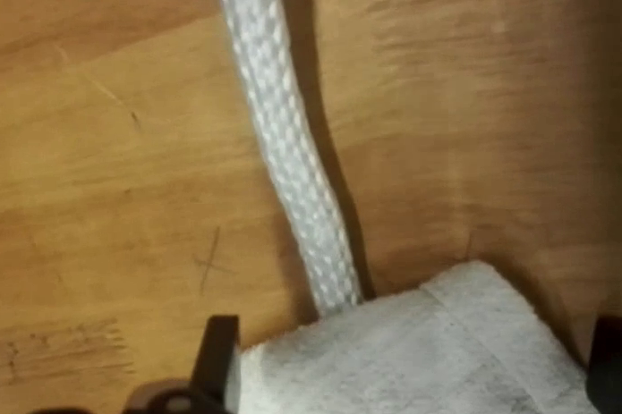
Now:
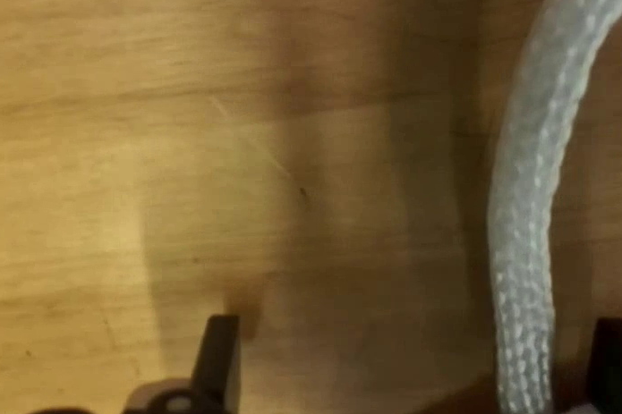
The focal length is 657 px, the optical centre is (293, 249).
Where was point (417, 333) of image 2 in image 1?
[251, 238]
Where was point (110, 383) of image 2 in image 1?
[44, 288]
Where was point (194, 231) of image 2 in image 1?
[68, 157]
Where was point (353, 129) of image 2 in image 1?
[156, 55]
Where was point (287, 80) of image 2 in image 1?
[99, 20]
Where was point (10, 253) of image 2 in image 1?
out of view
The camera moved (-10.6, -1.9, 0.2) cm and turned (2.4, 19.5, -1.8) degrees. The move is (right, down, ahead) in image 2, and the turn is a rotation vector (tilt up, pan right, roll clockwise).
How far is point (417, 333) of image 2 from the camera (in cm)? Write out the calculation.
Same point in image 1: (251, 238)
Lens distortion: small
Corrected for the turn = (251, 238) rotated by (-2.4, -19.5, 1.8) degrees = (12, 261)
Shift in x = 12 - 417 = -405 px
Pixels from centre = 12 - 293 = -281 px
Depth = (focal length * move right - pixels from centre * move ahead) / shift = (657 * (-10.6) - (-281) * 0.2) / (-405) = (-6964.2 - (-56.2)) / (-405) = -6908 / (-405) = 17.1 cm
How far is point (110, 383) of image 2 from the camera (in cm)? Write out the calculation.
Same point in image 1: (44, 288)
Lens distortion: small
Corrected for the turn = (44, 288) rotated by (-2.4, -19.5, 1.8) degrees = (-267, 314)
Shift in x = -267 - 110 = -377 px
Pixels from centre = -267 - 293 = -560 px
Depth = (focal length * move right - pixels from centre * move ahead) / shift = (657 * (-10.6) - (-560) * 0.2) / (-377) = (-6964.2 - (-112)) / (-377) = -6852.2 / (-377) = 18.2 cm
